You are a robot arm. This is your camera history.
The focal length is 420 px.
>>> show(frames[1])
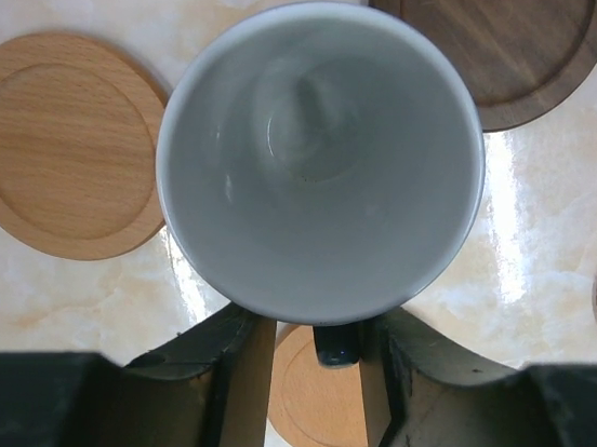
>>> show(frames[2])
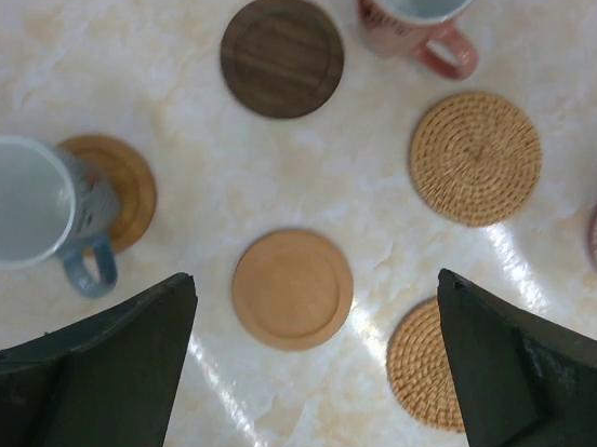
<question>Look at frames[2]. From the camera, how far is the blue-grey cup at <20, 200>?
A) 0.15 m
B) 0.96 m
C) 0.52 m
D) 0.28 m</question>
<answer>D) 0.28 m</answer>
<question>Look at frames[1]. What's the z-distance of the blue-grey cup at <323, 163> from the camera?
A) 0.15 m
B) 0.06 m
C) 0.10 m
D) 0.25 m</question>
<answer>A) 0.15 m</answer>
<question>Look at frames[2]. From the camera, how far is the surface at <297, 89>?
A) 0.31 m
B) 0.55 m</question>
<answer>A) 0.31 m</answer>
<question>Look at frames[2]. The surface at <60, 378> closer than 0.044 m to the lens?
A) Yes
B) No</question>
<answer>B) No</answer>
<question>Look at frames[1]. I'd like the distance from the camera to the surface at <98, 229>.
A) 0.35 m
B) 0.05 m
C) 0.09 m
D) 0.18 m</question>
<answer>D) 0.18 m</answer>
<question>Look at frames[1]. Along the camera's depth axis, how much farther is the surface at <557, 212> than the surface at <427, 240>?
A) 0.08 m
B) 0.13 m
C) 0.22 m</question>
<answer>A) 0.08 m</answer>
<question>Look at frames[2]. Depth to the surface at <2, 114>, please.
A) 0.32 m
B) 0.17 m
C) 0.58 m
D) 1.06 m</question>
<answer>A) 0.32 m</answer>
